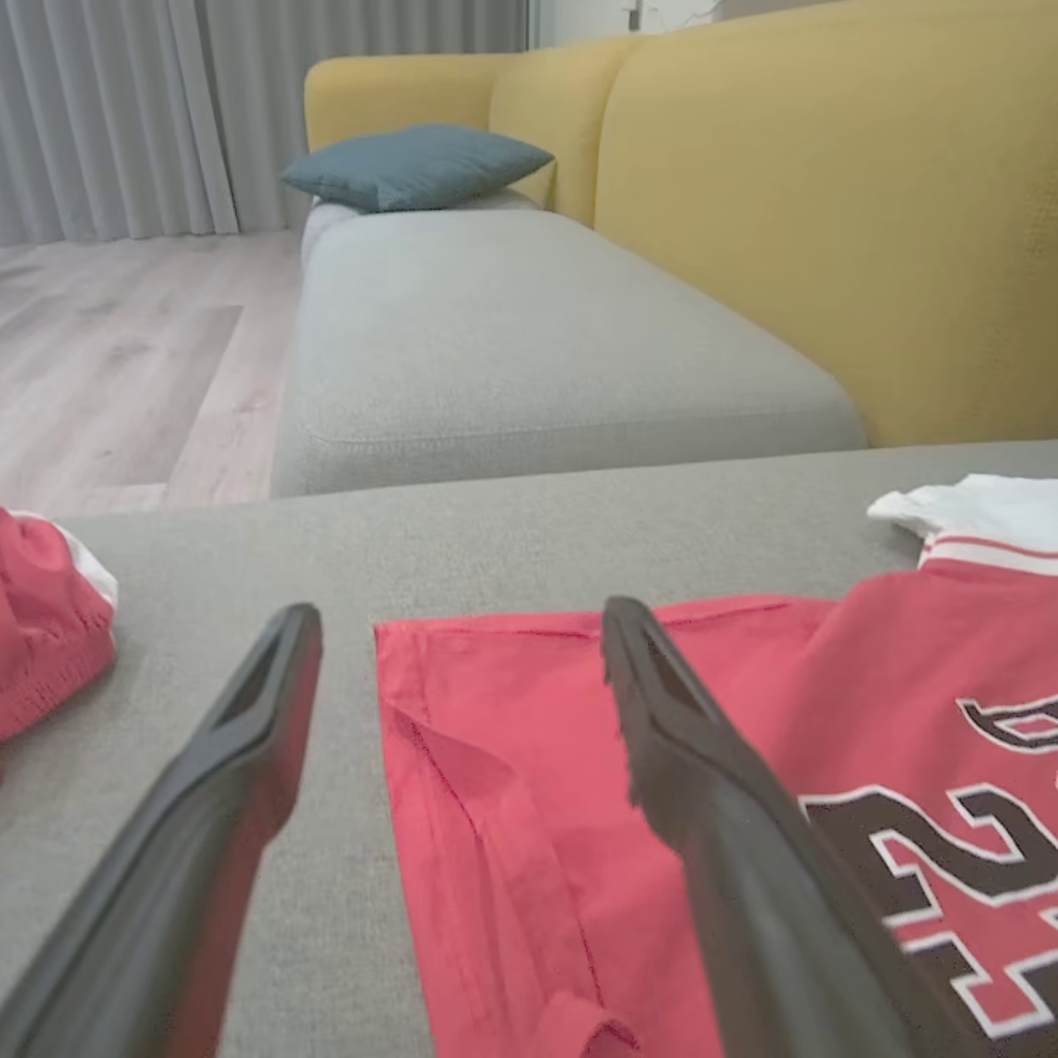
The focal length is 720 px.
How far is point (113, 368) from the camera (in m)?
1.807
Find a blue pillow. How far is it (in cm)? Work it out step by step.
Pixel: (422, 166)
Endpoints: (305, 191), (532, 146)
Span in the image = √((532 − 305)² + (191 − 146)²) = 231 px
Real span ≈ 55.0 cm
Distance = focal length × real span ÷ span in the image = 720 × 55.0 ÷ 231 = 171.4 cm
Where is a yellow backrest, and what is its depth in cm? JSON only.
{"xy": [991, 188], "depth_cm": 56.8}
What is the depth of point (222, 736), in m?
0.079
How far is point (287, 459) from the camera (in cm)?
66.5
